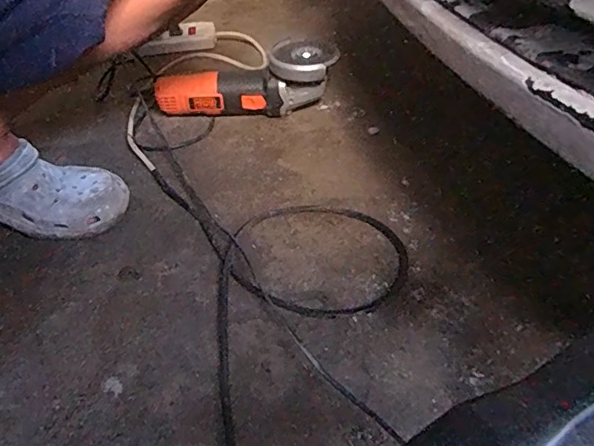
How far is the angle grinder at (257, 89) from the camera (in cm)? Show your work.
Opposite edges: (160, 110), (339, 58)
True size ≈ 29.2 cm
Size in the image = sqrt((339 - 160)^2 + (110 - 58)^2) = 186 px
Focal length ≈ 500 px
Distance = focal length * true size / size in the image = 500 * 29.2 / 186 = 78.5 cm
